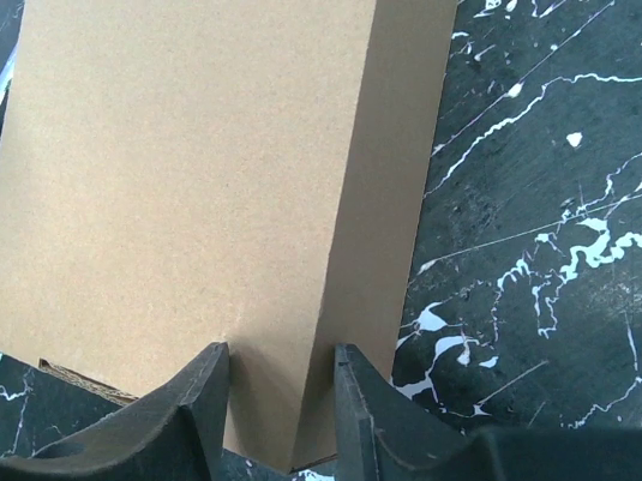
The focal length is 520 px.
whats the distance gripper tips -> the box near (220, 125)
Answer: ~0.07 metres
